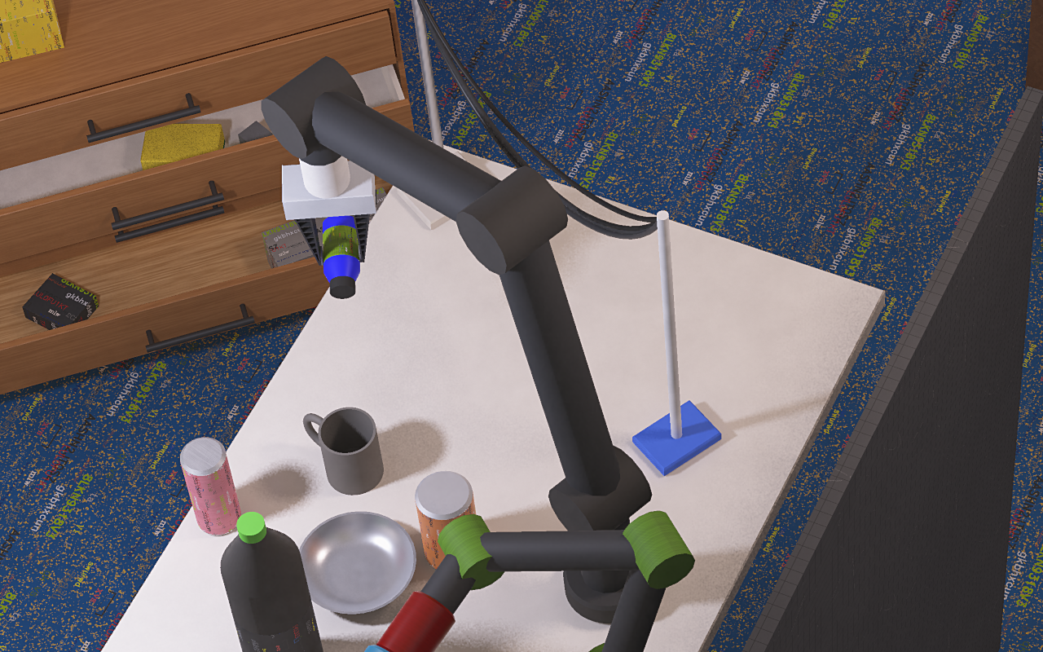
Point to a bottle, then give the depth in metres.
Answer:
[268,590], 3.601 metres

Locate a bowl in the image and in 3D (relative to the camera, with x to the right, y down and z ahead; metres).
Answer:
[358,561], at (-0.189, 0.273, 3.893)

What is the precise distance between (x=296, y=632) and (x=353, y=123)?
22.42 inches

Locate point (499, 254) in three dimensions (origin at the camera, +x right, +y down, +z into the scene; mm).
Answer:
(-22, -72, 3390)

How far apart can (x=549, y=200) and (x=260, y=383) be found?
5.394ft

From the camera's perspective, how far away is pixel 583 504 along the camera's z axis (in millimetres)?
3652

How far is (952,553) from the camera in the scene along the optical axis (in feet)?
13.29

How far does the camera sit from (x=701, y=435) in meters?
3.95

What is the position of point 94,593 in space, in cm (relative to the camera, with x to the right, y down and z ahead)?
(-60.8, 38.1, 478.1)

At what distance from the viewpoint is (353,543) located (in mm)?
3907

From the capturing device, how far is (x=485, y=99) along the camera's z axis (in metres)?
3.90

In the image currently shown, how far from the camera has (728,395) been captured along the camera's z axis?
399.8 cm

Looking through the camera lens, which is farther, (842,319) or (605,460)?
(842,319)

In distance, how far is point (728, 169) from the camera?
5153 millimetres

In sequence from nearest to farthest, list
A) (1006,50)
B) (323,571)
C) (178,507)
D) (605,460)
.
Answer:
1. (605,460)
2. (323,571)
3. (178,507)
4. (1006,50)

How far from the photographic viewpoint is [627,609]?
355.5 centimetres

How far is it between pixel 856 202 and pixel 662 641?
1.45 metres

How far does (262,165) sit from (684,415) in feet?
3.21

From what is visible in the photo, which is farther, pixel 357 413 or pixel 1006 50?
pixel 1006 50
